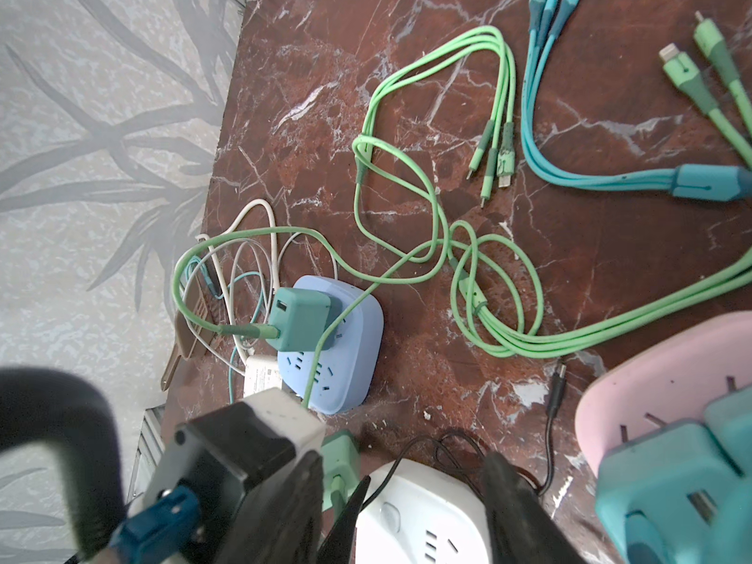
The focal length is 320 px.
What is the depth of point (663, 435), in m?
0.119
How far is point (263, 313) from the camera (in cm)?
38.4
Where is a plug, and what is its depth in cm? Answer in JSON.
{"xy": [680, 69], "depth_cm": 15.7}
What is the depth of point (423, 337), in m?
0.244
